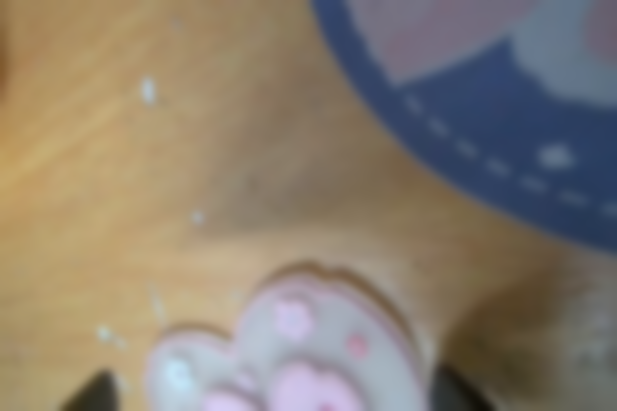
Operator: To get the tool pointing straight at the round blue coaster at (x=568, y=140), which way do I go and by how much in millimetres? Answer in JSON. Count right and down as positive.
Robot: {"right_mm": 66, "down_mm": -64}
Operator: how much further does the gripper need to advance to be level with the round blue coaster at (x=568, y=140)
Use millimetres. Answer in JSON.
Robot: {"value_mm": 10}
